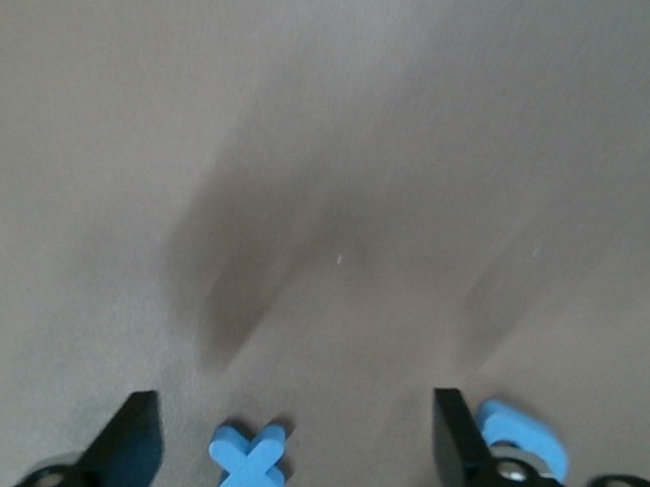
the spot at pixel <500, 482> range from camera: 0.107 m
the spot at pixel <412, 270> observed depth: 0.171 m
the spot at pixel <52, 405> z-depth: 0.185 m
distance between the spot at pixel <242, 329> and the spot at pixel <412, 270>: 0.058 m
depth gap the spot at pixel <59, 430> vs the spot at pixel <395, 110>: 0.028 m
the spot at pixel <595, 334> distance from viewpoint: 0.174 m
